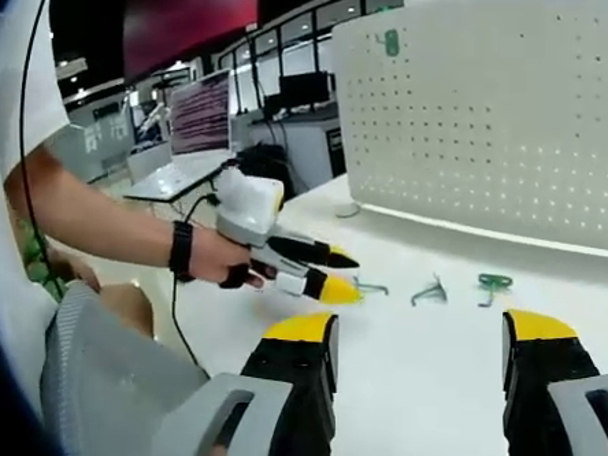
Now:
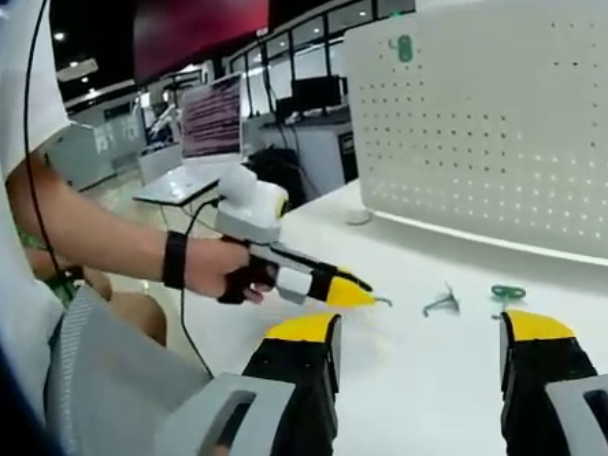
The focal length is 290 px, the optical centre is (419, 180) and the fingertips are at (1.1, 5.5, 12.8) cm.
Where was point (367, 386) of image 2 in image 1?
[359, 374]
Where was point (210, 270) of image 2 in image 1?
[213, 260]
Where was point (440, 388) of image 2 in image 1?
[430, 376]
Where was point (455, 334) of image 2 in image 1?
[444, 324]
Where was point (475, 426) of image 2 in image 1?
[470, 417]
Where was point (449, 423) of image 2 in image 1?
[442, 412]
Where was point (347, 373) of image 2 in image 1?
[343, 371]
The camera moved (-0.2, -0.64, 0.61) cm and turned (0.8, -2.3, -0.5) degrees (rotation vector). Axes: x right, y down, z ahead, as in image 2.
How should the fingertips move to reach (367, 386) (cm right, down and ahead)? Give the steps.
Match in image 1: (359, 374)
Lens distortion: too large to triangulate
Depth by eye ≈ 22.6 cm
Right of the camera ≈ -5.1 cm
Down from the camera ≈ 20.1 cm
Offset = (right, down, depth) − fingertips = (-5.1, 20.1, 22.6) − (1.1, 5.5, 12.8) = (-6.2, 14.6, 9.8) cm
Between the fingers? no
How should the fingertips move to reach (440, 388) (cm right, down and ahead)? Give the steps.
Match in image 1: (430, 376)
Lens distortion: too large to triangulate
Depth by eye ≈ 22.2 cm
Right of the camera ≈ 1.9 cm
Down from the camera ≈ 19.6 cm
Offset = (right, down, depth) − fingertips = (1.9, 19.6, 22.2) − (1.1, 5.5, 12.8) = (0.8, 14.1, 9.4) cm
Between the fingers? no
